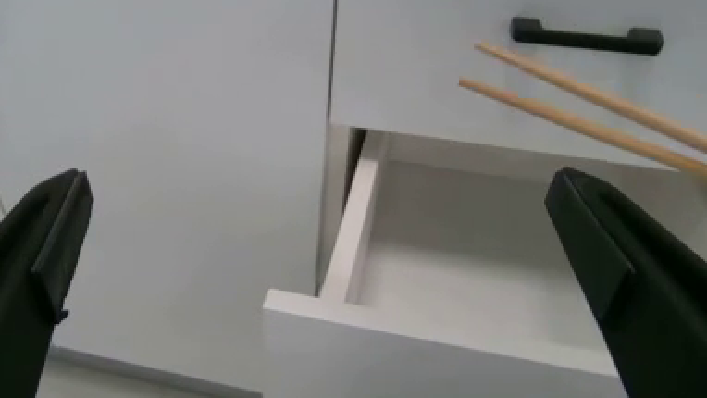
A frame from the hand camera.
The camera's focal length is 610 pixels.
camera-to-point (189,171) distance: 59.5 cm.
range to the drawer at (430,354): 36.3 cm.
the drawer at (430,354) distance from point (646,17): 29.3 cm.
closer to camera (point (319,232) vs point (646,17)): Point (646,17).
